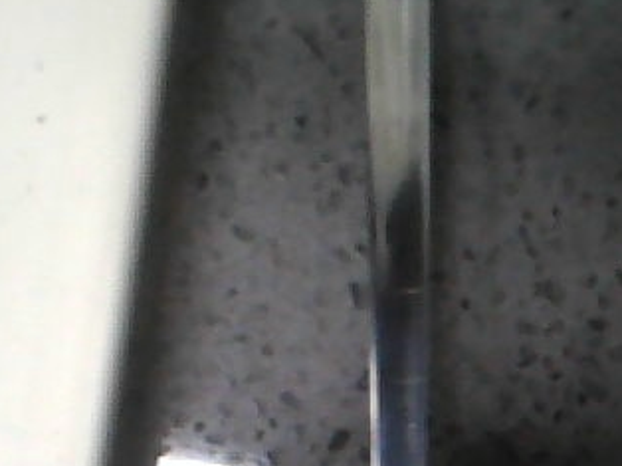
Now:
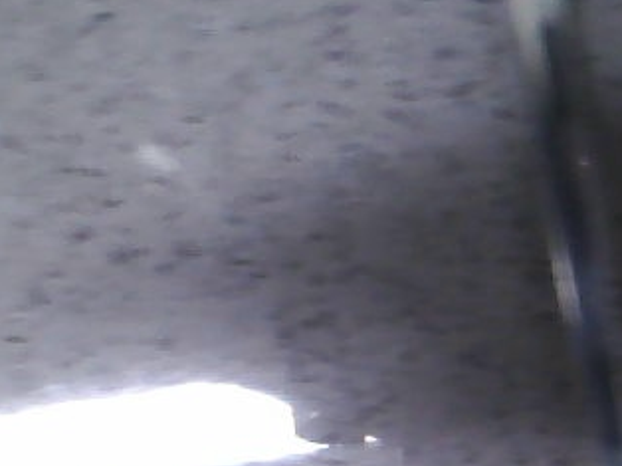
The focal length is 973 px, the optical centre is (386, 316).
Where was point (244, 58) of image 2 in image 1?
out of view
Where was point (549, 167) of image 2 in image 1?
out of view
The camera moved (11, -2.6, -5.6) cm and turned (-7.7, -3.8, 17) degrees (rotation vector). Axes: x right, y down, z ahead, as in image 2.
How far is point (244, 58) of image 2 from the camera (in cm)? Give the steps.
In image 1: out of view, so can't triangulate
Depth by eye ≈ 16.9 cm
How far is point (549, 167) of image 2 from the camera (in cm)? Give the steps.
In image 1: out of view, so can't triangulate
Depth by eye ≈ 16.9 cm
